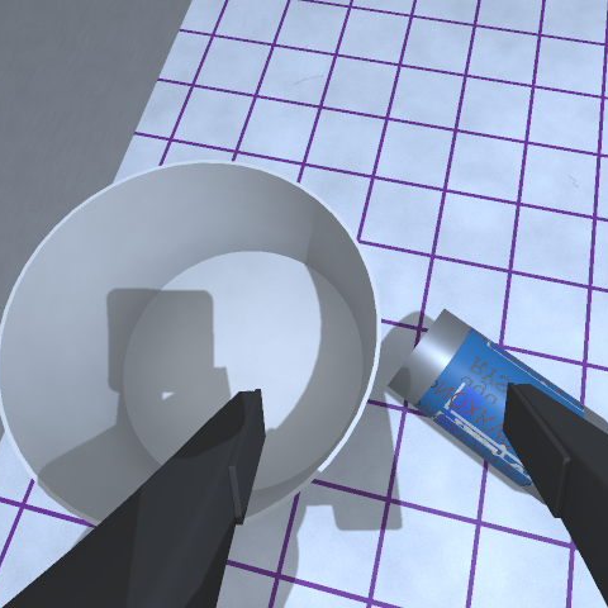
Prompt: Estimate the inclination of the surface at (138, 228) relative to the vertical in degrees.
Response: about 2°

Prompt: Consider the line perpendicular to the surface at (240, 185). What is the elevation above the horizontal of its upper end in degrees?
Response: about 1°

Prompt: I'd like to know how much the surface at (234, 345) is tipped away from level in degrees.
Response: about 0°

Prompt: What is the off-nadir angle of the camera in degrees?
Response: about 18°

